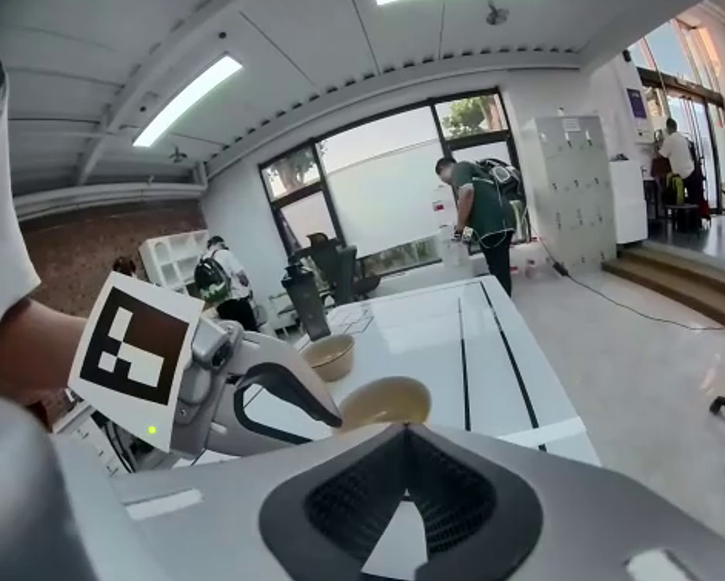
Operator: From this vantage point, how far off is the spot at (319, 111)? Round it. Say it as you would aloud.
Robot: Two hundred fifty-seven centimetres
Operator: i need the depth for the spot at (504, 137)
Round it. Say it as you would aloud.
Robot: Two hundred forty centimetres
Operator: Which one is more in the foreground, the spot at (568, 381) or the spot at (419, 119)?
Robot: The spot at (568, 381)
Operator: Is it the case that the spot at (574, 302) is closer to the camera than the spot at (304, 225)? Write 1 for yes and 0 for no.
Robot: 1
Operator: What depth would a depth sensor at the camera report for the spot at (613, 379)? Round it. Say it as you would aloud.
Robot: Seventy-eight centimetres
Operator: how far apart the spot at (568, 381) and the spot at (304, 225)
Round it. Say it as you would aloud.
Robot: Three hundred fifty-nine centimetres
